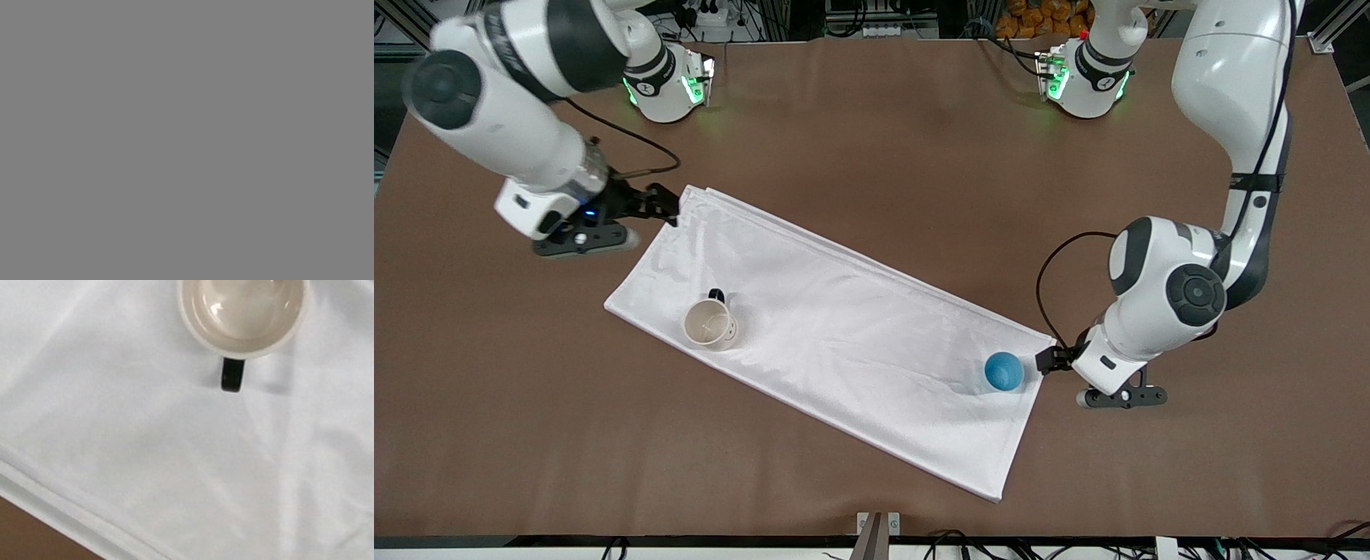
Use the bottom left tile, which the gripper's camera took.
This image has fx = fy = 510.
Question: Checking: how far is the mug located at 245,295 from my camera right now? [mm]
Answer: about 434mm

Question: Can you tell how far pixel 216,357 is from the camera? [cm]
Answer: about 45.1cm

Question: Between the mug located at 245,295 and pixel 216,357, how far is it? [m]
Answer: about 0.061m

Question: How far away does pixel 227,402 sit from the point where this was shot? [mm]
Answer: about 459mm

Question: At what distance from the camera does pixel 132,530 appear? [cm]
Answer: about 50.3cm

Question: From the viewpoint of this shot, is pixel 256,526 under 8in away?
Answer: no

